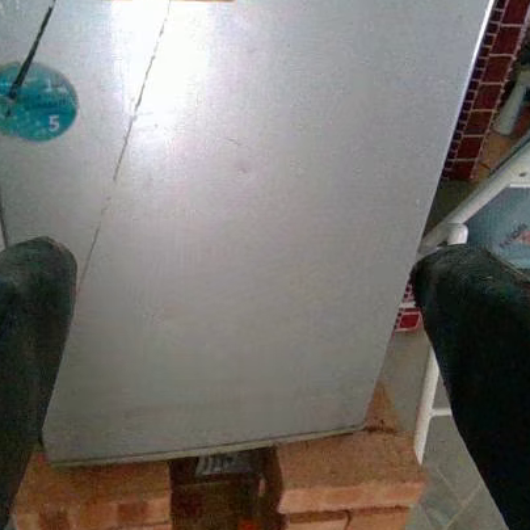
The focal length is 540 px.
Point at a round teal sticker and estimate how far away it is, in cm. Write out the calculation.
Pixel: (32, 101)
Endpoints: (32, 67), (32, 141)
Apparent size = 141 − 67 = 74 px
Physical size ≈ 6.4 cm
Distance from the camera = focal length × physical size / apparent size = 540 × 6.4 / 74 = 46.7 cm
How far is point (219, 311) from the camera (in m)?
0.621
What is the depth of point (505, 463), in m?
0.077
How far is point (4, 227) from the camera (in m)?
0.526
